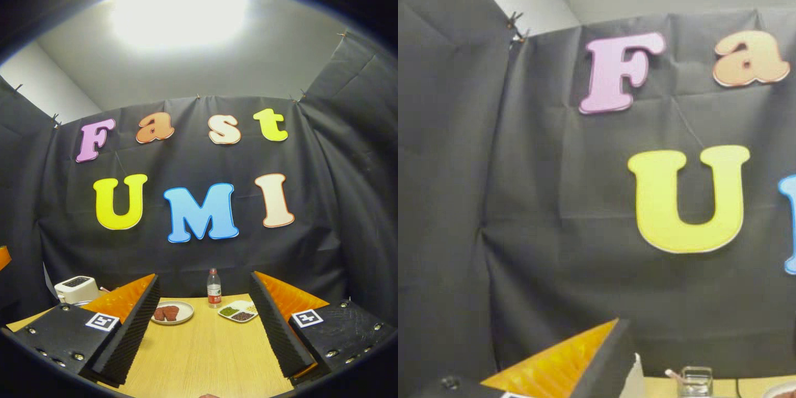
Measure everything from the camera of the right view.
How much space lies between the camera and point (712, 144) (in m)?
0.93

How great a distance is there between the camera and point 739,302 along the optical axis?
2.700ft

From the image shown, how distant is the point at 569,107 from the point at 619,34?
0.40 meters

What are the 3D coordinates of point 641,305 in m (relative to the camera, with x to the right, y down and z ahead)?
(0.112, 0.352, 0.915)

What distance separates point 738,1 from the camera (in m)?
1.94

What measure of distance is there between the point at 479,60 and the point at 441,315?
99.8cm

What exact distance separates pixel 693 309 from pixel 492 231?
701mm

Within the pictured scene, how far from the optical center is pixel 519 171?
1.12 metres

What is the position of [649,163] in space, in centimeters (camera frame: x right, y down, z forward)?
(15.7, -11.9, 97.4)

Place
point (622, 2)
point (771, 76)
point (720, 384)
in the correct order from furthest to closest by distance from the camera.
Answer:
point (622, 2)
point (771, 76)
point (720, 384)

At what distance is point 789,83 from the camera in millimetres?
878

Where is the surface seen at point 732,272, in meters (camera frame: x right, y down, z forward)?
(0.361, 0.240, 0.844)

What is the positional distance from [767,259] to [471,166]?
98.5 cm

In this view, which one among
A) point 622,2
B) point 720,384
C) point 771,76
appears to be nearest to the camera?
point 720,384

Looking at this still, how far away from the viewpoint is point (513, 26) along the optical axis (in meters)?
1.32

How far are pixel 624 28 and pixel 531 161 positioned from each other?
0.69 m

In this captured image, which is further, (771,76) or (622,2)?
(622,2)

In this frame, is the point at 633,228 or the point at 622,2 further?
the point at 622,2

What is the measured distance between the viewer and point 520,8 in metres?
1.75

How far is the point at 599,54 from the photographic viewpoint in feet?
3.75

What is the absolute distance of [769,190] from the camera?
84.2 centimetres

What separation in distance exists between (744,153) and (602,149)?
44.2 cm
